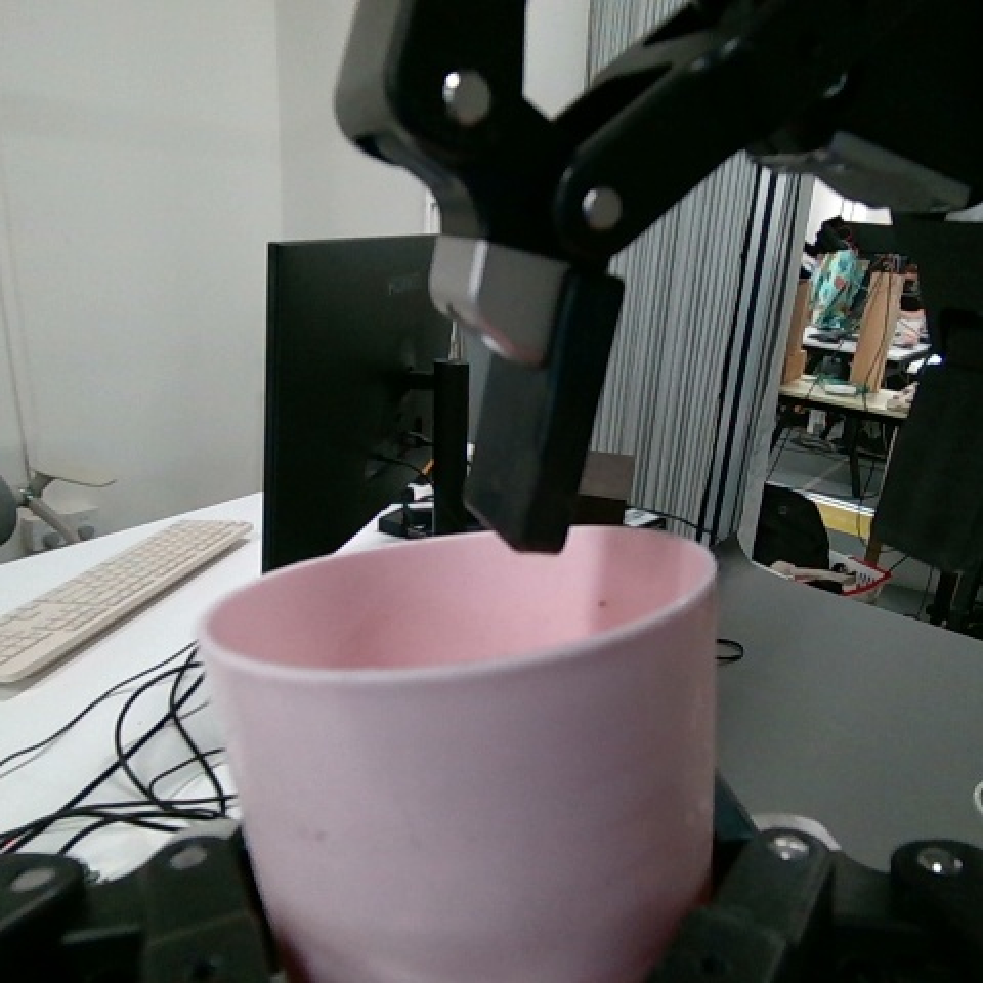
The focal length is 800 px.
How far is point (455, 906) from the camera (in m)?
0.09
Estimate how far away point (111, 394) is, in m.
2.19
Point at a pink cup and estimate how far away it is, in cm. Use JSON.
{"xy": [463, 756], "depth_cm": 8.0}
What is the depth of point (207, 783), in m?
0.71
